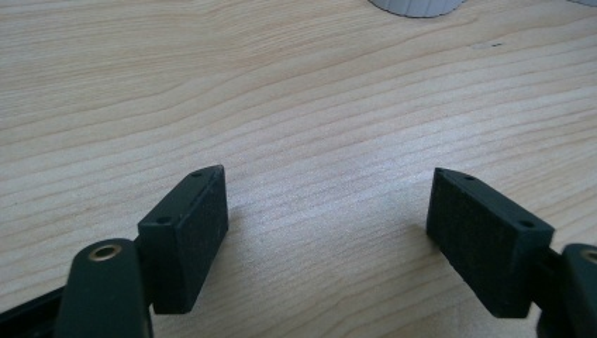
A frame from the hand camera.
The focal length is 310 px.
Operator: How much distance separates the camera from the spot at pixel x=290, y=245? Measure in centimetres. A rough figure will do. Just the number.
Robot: 12
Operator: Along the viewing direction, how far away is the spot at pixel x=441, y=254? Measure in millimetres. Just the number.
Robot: 109
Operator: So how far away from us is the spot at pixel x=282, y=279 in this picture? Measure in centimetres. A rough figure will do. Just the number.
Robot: 11
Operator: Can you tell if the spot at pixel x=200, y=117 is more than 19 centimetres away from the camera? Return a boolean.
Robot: False
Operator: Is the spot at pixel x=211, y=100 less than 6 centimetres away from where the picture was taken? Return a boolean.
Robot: False
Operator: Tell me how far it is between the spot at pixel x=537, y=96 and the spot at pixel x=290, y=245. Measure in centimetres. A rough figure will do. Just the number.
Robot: 15
